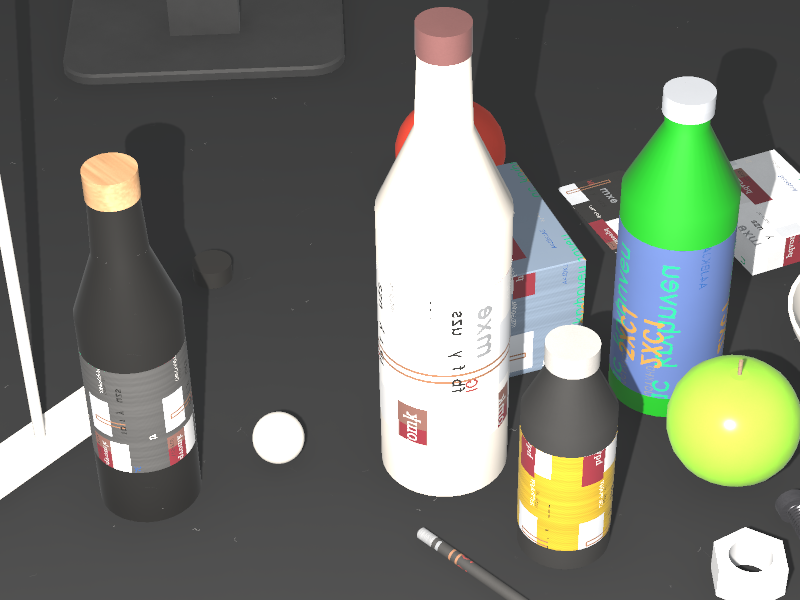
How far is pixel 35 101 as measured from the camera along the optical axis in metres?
1.494

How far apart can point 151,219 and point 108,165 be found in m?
0.353

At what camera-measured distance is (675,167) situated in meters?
1.105

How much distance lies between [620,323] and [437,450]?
144mm

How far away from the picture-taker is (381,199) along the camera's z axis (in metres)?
1.058

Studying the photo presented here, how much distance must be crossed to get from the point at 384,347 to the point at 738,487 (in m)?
0.231

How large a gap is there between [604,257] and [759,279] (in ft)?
0.345

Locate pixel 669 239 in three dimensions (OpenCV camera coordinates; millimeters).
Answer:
(155, -35, 1120)

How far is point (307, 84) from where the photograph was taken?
1507 millimetres

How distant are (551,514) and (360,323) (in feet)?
0.819

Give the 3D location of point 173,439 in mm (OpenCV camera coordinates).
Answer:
(-129, 79, 1111)

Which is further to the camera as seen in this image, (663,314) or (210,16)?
(210,16)

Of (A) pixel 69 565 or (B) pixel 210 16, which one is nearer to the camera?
(A) pixel 69 565

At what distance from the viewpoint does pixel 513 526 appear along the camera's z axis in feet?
3.721

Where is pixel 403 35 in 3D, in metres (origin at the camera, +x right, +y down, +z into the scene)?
(0.003, -0.212, 1.561)

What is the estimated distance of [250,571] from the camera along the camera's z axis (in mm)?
1109

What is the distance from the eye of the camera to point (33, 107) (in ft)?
4.881

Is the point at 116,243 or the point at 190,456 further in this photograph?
the point at 190,456

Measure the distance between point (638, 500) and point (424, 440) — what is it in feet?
0.437

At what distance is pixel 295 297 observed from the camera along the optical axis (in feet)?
4.274

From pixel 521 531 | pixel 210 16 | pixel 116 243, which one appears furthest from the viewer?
pixel 210 16

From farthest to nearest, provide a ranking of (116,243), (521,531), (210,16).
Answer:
(210,16), (521,531), (116,243)

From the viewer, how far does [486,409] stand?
1122 millimetres
